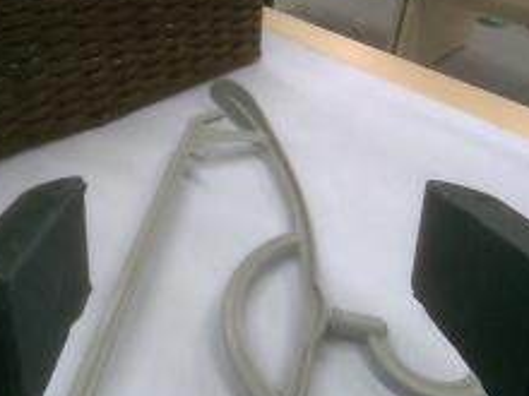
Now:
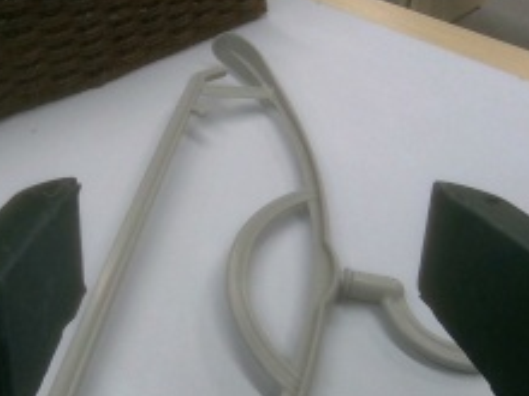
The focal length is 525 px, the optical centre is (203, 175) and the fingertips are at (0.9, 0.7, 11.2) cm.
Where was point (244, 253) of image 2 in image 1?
[238, 291]
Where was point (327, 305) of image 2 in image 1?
[317, 342]
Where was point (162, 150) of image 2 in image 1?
[162, 189]
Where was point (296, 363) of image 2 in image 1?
out of view
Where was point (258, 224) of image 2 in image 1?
[252, 264]
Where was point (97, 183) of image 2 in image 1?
[101, 220]
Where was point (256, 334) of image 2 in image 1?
[249, 369]
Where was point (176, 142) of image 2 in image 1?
[176, 183]
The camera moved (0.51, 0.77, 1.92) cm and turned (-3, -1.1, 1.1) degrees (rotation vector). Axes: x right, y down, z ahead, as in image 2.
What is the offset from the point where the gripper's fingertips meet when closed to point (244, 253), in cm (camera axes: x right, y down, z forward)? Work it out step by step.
In image 1: (238, 291)
Lens distortion: small
Corrected for the turn = (238, 291) rotated by (3, 1.1, -1.1) degrees = (250, 262)
Disparity in y = 262 - 253 = 9 px, too small to triangulate
Estimated depth ~ 25.3 cm
Right of the camera = (x - centre x) * depth / focal length = (244 - 203) * 25.3 / 525 = 2.0 cm
Down from the camera = (y - centre y) * depth / focal length = (253 - 175) * 25.3 / 525 = 3.8 cm
Offset = (right, down, depth) - fingertips = (2.0, 3.8, 25.3) - (0.9, 0.7, 11.2) = (1.1, 3.1, 14.1) cm
Would the fingertips close on that exact spot? no
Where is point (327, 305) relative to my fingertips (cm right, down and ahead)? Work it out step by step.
In image 1: (317, 342)
Lens distortion: small
Corrected for the turn = (317, 342) rotated by (3, 1.1, -1.1) degrees = (329, 311)
Disparity in y = 311 - 305 = 6 px, too small to triangulate
Estimated depth ~ 23.1 cm
Right of the camera = (x - centre x) * depth / focal length = (327 - 203) * 23.1 / 525 = 5.5 cm
Down from the camera = (y - centre y) * depth / focal length = (305 - 175) * 23.1 / 525 = 5.7 cm
Offset = (right, down, depth) - fingertips = (5.5, 5.7, 23.1) - (0.9, 0.7, 11.2) = (4.6, 5.0, 11.9) cm
Would the fingertips close on that exact spot? no
